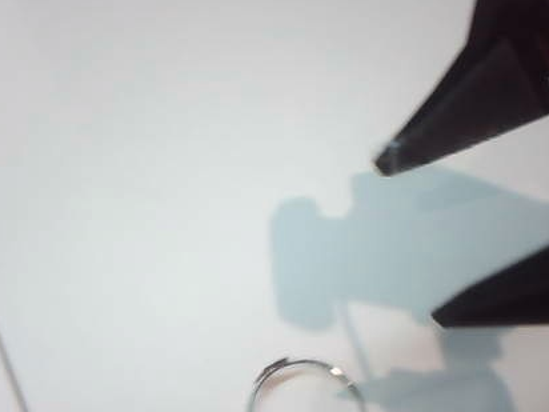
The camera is 27 cm above the table.
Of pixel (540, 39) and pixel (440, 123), pixel (440, 123) is lower.
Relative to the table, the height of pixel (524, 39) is 14 cm.
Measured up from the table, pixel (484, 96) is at 12 cm.
